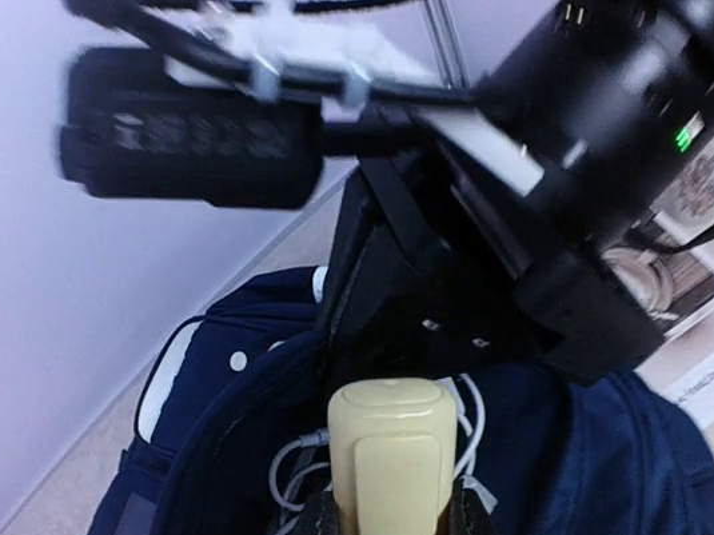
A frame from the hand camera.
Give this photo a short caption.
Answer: Robot gripper over a navy bag with white cables
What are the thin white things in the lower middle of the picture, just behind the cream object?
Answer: White cables
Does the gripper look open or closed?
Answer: It's hard to tell from this view
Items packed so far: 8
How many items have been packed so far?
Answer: 8 items
Let me know the depth of point column 662, row 180.
Answer: 3.7 in.
Ranking point column 212, row 384 and the cream block at column 389, row 479 by distance from the camera, which comes out farther?
Answer: Point column 212, row 384.
Find which of point column 458, row 259 and point column 39, row 236 lies farther from the camera.
Answer: Point column 39, row 236.
